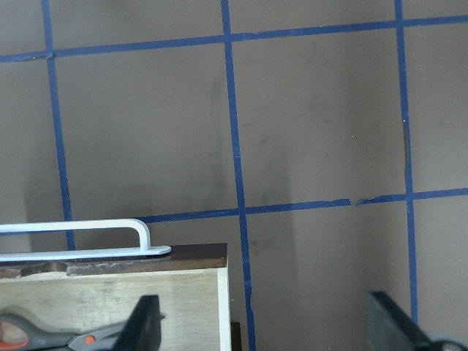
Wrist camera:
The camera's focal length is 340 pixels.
* **the scissors up/down from approach axis (gripper frame) (millimetres):** 131 down
* **side offset from the gripper to the scissors (millimetres):** 225 left
* **end effector approach distance the scissors (millimetres):** 185
